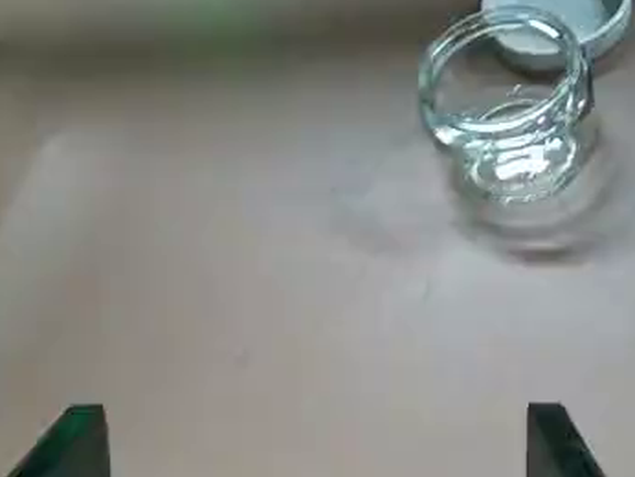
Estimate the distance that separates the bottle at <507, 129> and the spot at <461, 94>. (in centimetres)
About 8.1 cm.
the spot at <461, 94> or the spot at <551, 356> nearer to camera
The spot at <551, 356>.
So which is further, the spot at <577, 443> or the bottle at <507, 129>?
The bottle at <507, 129>.
